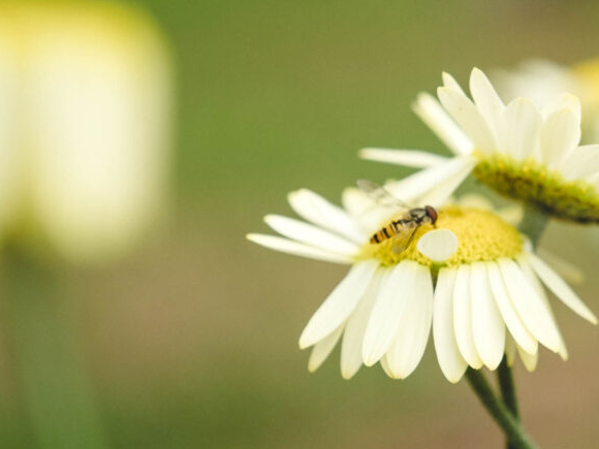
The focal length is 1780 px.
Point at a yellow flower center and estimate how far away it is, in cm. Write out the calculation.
Pixel: (468, 232)
Edges: (360, 252), (517, 231)
Span in pixels = sqrt((517 - 360)**2 + (252 - 231)**2) = 158 px
Actual span ~ 1.6 cm
Distance = focal length * actual span / span in pixels = 1780 * 1.6 / 158 = 18.0 cm
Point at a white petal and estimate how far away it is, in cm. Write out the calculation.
Pixel: (445, 326)
Edges: (442, 268), (451, 383)
Span in pixels = sqrt((451 - 442)**2 + (383 - 268)**2) = 115 px
Actual span ~ 1.1 cm
Distance = focal length * actual span / span in pixels = 1780 * 1.1 / 115 = 17.0 cm
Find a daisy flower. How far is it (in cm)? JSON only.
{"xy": [554, 162], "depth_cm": 17.6}
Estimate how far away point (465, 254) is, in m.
0.172
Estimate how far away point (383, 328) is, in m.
0.167
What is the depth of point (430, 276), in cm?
17.3
